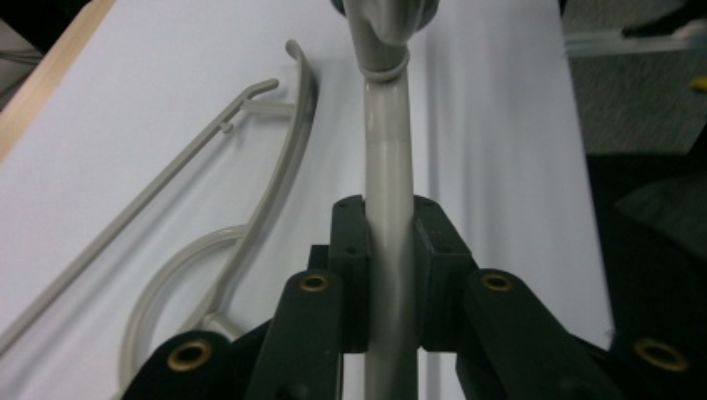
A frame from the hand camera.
I want the one farther from the camera, the point at (561, 280) or the point at (489, 350).

point at (561, 280)

Can you tell me which is farther away, the point at (564, 204) or the point at (541, 64)?

point at (541, 64)

Find the real distance, not the image one, between the point at (541, 64) and the point at (249, 270). Give it in meters. Number only.

0.265

